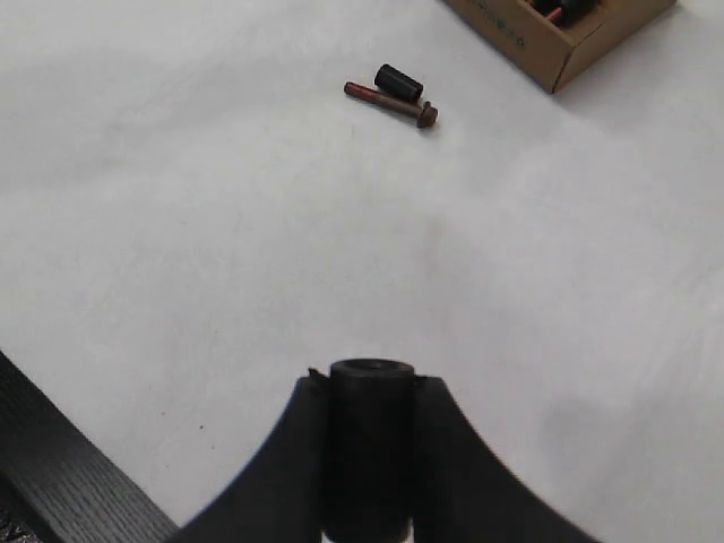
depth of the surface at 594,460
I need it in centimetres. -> about 32.7 centimetres
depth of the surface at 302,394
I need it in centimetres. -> about 10.4 centimetres
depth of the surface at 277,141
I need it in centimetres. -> about 41.5 centimetres
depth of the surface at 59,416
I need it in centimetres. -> about 34.0 centimetres
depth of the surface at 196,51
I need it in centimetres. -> about 44.8 centimetres
